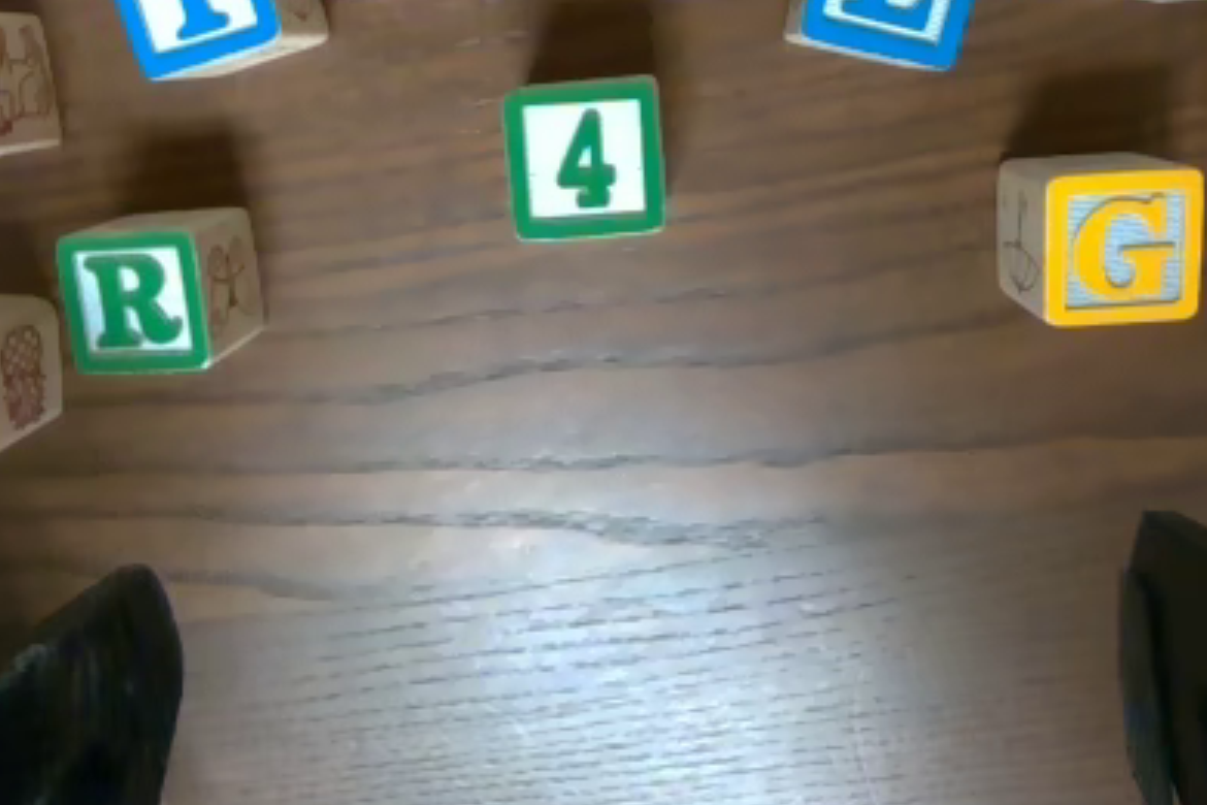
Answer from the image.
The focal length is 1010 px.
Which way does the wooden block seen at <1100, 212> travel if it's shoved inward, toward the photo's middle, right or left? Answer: left
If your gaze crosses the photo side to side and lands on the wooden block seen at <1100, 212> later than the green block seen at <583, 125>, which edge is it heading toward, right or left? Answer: right
